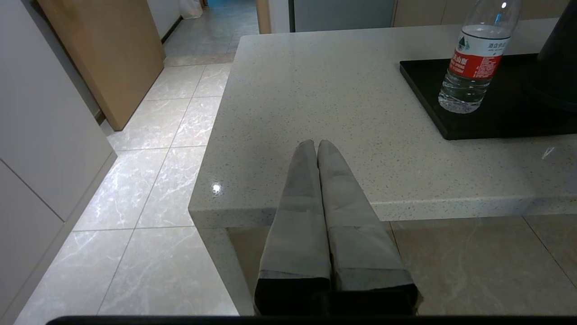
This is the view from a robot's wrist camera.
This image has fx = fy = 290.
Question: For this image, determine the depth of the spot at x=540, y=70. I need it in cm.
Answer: 49.8

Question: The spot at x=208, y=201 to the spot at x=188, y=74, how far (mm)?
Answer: 2589

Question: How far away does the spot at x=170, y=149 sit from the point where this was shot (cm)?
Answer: 185.8

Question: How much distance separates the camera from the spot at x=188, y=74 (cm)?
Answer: 267.2

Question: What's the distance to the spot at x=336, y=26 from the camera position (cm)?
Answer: 178.1

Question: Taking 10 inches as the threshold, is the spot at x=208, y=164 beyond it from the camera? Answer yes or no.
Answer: yes

